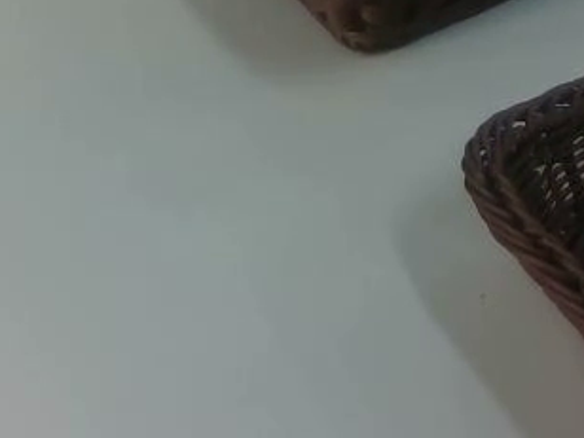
> Pixel [145, 188]: more than 300 mm from the lens or not?
1) Yes
2) No
1)
> What's the depth of pixel [253, 16] in this frame?
1) 416 mm
2) 612 mm
2)
> Length of the straight line joining pixel [493, 12] and pixel [383, 378]?
1) 338 mm
2) 230 mm
2)
> pixel [50, 162] vs pixel [162, 359], which is further away
1) pixel [50, 162]
2) pixel [162, 359]
1)
> More than 270 mm between the camera and pixel [383, 378]?
1) No
2) Yes
2)
